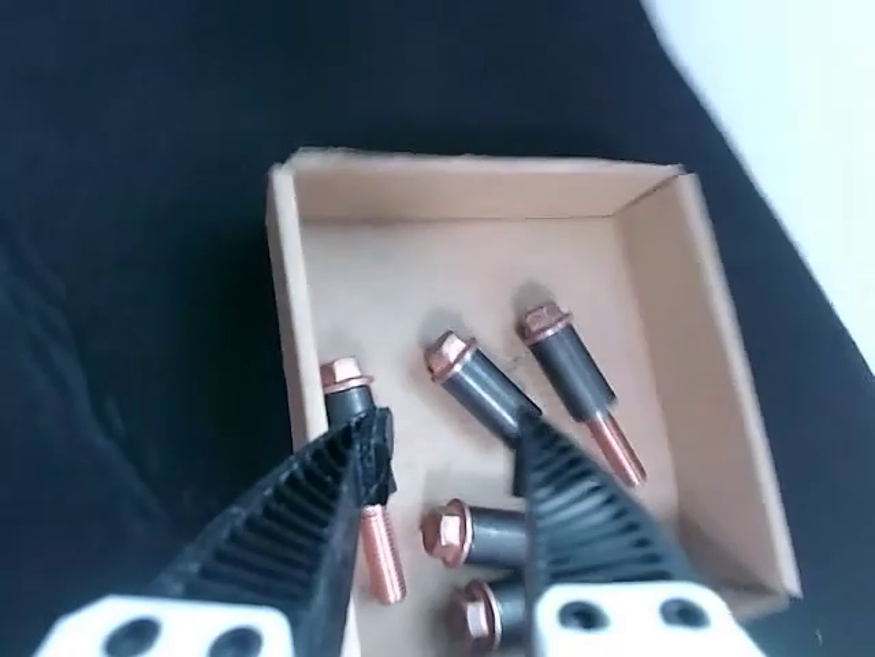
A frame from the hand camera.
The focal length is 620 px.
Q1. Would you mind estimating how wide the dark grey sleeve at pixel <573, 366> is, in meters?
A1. 0.019 meters

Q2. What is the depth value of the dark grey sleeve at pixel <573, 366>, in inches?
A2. 9.5 inches

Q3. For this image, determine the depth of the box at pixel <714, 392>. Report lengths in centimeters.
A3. 24.0 centimeters

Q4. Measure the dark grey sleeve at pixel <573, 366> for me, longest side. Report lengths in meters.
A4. 0.036 meters

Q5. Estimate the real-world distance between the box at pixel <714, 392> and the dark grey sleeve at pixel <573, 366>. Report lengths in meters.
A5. 0.055 meters

